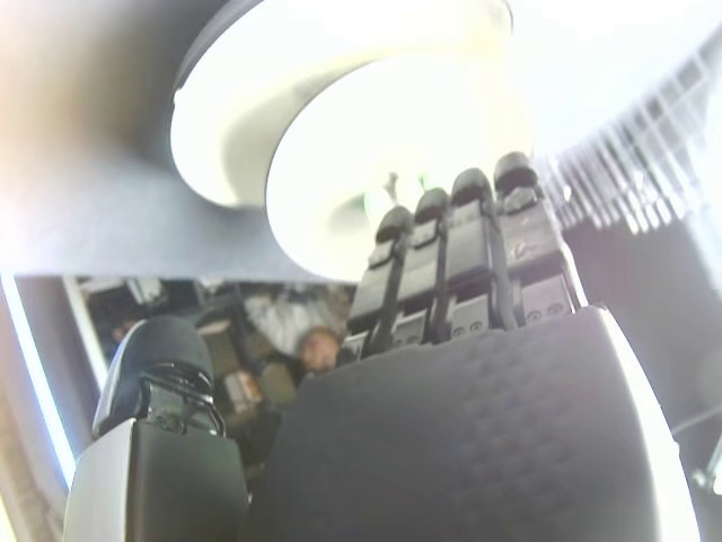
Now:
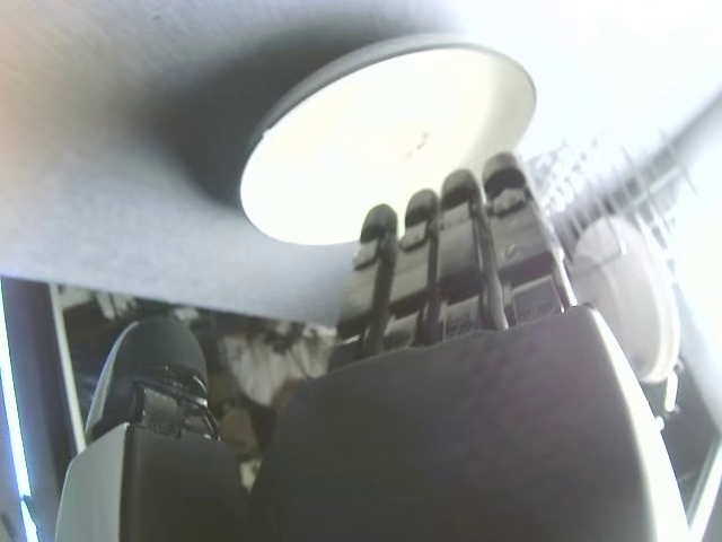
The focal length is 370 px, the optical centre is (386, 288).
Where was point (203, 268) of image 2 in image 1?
[187, 243]
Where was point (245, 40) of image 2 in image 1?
out of view
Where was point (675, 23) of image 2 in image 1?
out of view
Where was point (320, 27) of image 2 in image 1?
out of view
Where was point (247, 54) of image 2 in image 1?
[143, 1]
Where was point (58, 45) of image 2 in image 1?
out of view
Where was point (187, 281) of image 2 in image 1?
[176, 258]
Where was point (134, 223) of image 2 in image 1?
[94, 208]
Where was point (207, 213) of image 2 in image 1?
[168, 188]
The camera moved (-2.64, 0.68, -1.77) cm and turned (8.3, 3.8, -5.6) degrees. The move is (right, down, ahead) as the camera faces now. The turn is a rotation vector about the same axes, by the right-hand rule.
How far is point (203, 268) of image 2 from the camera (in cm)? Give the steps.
In image 1: (187, 243)
Lens distortion: small
Corrected for the turn = (187, 243) rotated by (-8.3, -3.8, 5.6) degrees = (160, 275)
Parallax in x = 160 - 203 = -43 px
Pixels from centre = 160 - 386 = -226 px
Depth = (focal length * move right - pixels from centre * move ahead) / parallax = (370 * (-2.64) - (-226) * (-1.77)) / (-43) = (-976.8 - 400.02) / (-43) = -1376.82 / (-43) = 32.0 cm
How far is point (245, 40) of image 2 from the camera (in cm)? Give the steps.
In image 1: out of view, so can't triangulate
Estimated depth ≈ 14.4 cm
